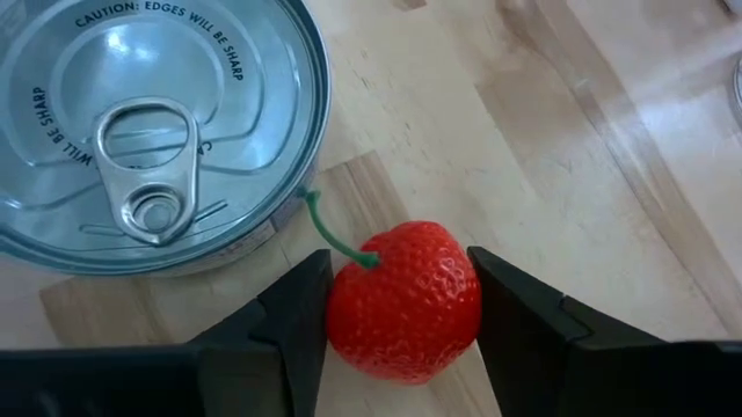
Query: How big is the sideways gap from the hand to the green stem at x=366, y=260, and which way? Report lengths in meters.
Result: Best guess: 0.011 meters left.
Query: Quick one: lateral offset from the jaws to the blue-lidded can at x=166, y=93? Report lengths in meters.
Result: Approximately 0.052 meters left.
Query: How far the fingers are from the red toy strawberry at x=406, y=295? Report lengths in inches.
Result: Estimated at 1.1 inches.
